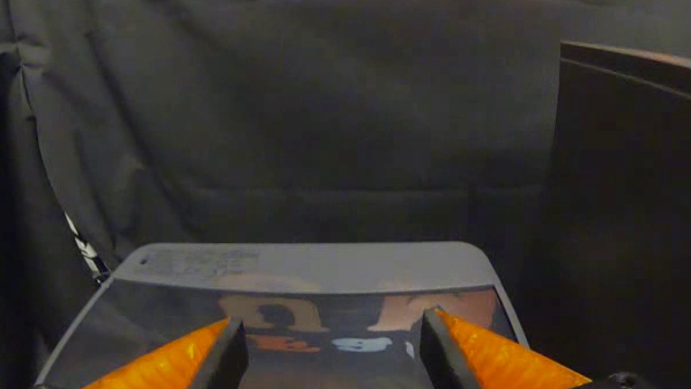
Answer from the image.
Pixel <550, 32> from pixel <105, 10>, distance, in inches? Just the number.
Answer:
24.1
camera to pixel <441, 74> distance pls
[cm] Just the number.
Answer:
40.8
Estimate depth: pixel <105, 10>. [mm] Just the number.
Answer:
391
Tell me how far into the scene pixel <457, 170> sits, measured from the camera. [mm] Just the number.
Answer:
461
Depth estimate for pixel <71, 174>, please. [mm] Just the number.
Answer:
519
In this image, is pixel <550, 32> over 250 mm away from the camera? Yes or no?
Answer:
yes
